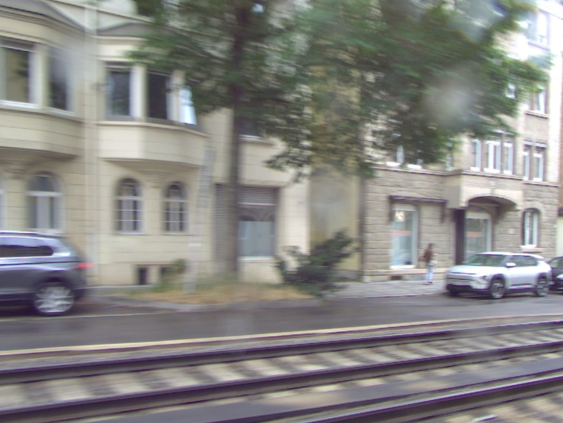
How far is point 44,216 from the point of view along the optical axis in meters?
14.8

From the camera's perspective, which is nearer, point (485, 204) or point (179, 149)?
point (179, 149)

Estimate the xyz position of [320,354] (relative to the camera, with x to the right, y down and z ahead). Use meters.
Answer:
(0.57, 2.05, 7.91)

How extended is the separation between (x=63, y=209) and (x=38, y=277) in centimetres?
510

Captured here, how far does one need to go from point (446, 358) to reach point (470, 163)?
1876 centimetres

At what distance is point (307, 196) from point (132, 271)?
34.7ft

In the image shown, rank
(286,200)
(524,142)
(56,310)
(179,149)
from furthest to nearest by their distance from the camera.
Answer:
(524,142) → (286,200) → (179,149) → (56,310)

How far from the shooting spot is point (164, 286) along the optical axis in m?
12.7

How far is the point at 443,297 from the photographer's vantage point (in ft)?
56.9

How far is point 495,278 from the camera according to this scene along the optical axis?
18863mm

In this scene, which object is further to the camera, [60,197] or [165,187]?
[165,187]

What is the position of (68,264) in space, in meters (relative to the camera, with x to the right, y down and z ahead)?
(-4.36, 1.02, 10.46)

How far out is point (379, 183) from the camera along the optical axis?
22.5 metres

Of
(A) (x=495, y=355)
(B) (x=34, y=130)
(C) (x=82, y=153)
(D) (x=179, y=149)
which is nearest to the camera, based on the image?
(A) (x=495, y=355)

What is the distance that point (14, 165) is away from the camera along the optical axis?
45.8 ft

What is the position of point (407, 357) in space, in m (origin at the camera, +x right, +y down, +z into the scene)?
(1.66, 1.87, 7.12)

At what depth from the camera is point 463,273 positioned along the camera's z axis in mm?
18860

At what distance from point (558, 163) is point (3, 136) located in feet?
113

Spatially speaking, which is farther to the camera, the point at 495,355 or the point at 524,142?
the point at 524,142

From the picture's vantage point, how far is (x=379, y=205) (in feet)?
73.7

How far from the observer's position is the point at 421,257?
72.0ft

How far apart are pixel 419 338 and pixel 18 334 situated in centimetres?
678

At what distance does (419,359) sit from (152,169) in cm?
1126
